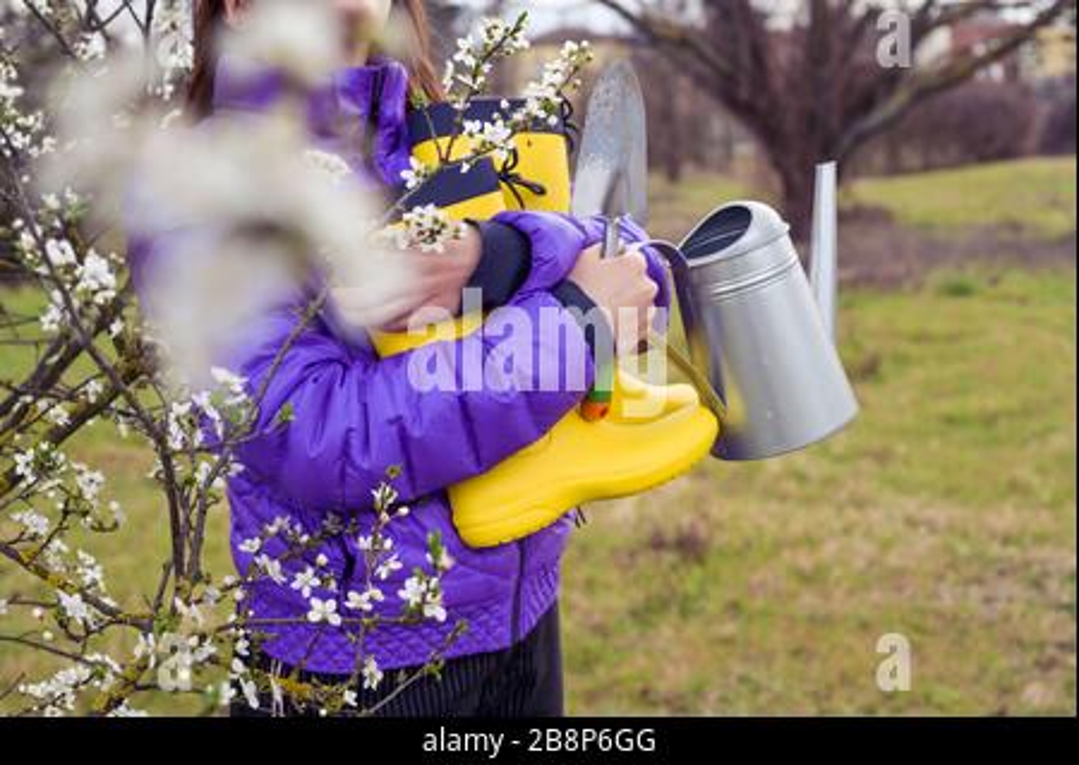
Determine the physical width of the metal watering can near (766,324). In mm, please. 111 mm
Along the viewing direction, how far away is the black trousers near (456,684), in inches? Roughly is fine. 61 in
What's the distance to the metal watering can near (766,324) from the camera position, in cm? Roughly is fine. 151 cm
